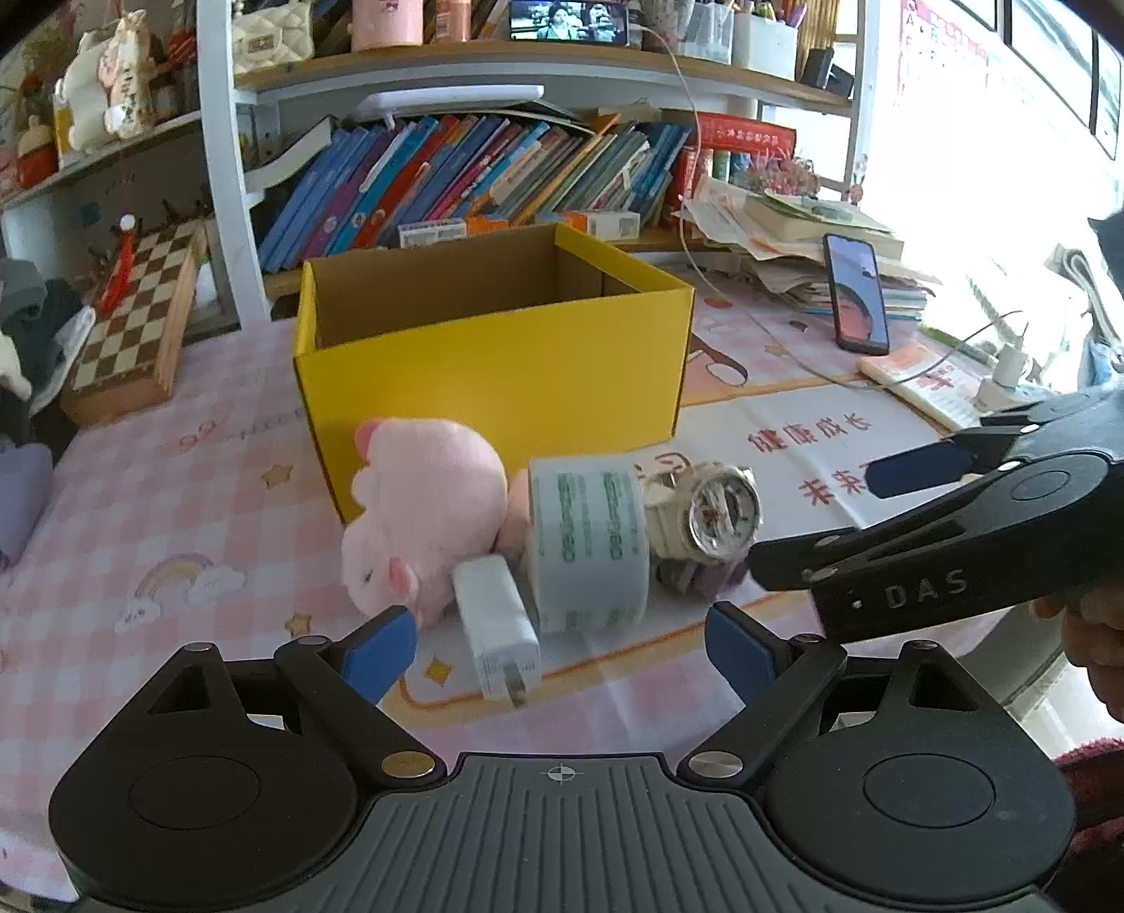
[request] If a finger tracing straight across the picture must touch the phone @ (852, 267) before the tape roll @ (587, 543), does it start from the right or left?
[reply] Right.
[request] If you crop this photo from the bottom edge upward, is the tape roll the last of the two to be cut away, compared with the phone?
[reply] No.
[request] If I add a logo on one half, which half keeps it off the phone, left or right?
[reply] Left.
